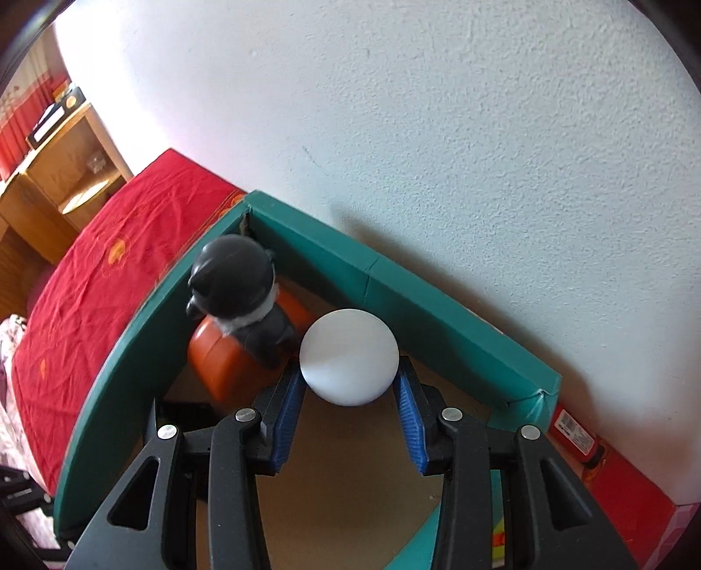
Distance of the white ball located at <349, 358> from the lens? approximately 10.3 centimetres
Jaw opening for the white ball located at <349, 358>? approximately 4.1 centimetres
